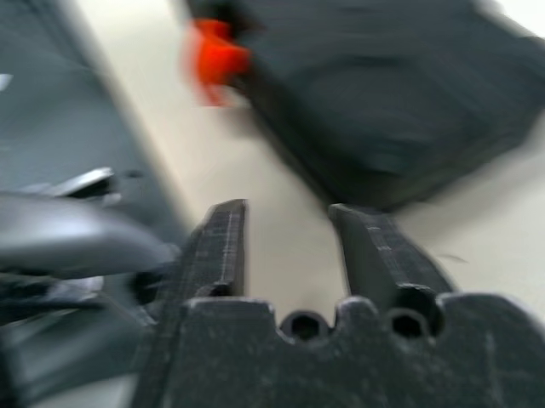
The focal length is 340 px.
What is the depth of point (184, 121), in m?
0.217
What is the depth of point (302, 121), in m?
0.152
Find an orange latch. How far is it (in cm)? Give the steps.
Pixel: (222, 59)
Endpoints: (197, 62), (249, 62)
Size in pixels = 249 - 197 = 52 px
Real size ~ 2.7 cm
Distance = focal length * real size / size in pixels = 340 * 2.7 / 52 = 17.7 cm
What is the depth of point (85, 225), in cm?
42.2
